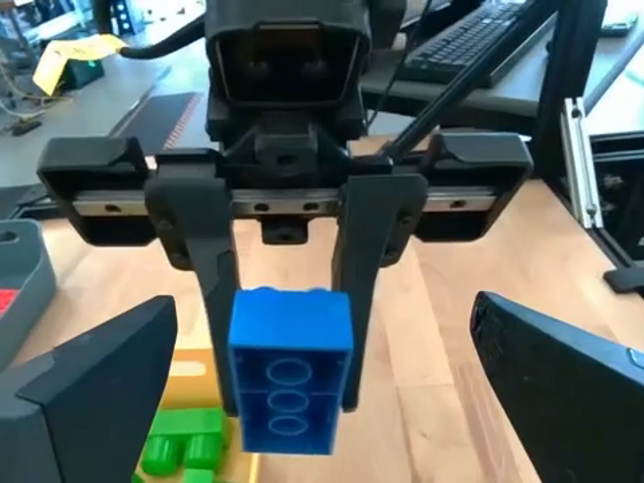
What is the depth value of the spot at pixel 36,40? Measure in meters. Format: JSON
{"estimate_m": 3.696}
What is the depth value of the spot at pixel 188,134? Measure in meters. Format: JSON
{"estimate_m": 2.890}
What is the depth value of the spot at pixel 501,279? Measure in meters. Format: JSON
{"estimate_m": 0.455}
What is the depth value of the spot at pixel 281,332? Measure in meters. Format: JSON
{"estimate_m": 0.113}
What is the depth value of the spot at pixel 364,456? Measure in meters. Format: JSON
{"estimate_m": 0.318}
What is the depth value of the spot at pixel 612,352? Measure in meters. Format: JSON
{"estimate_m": 0.077}
